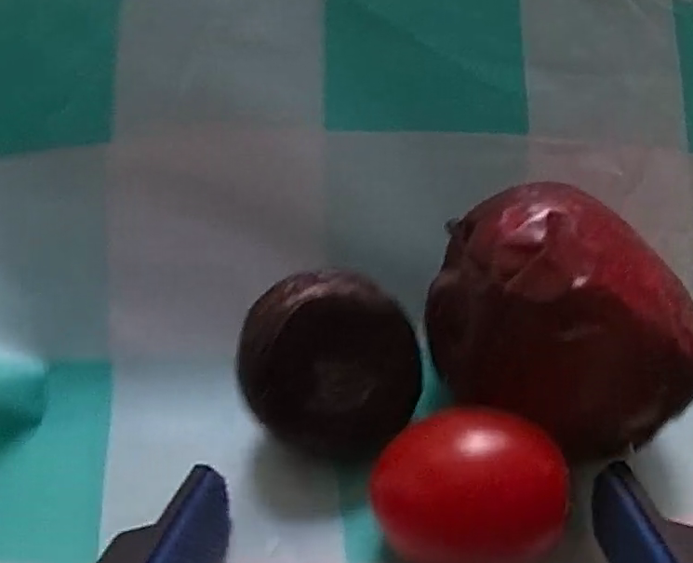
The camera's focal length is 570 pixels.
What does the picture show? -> A shiny red tomato-like fruit, a round dark purple-brown fruit and a wrinkled dark red fruit sit on a green and white checked cloth, with gripper tips at the bottom edge.
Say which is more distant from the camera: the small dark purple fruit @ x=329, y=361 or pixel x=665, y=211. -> pixel x=665, y=211
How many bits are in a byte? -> Eight bits
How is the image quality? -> The image is rather dim and slightly soft.
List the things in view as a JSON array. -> ["red tomato-like fruit", "round dark purple-brown fruit", "wrinkled dark red fruit", "green and white checked cloth", "gripper fingertips"]
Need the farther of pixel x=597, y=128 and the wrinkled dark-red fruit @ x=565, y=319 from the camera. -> pixel x=597, y=128
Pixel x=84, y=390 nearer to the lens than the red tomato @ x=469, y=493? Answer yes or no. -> no
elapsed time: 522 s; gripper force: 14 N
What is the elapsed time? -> The elapsed time is 522 s.
